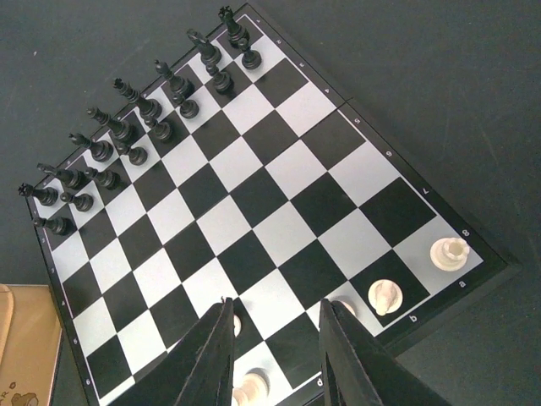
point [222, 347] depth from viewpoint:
0.08 meters
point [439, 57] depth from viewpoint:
0.23 meters
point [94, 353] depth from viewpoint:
0.24 meters
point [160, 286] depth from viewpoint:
0.24 meters
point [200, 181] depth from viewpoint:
0.25 meters
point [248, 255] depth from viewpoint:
0.22 meters
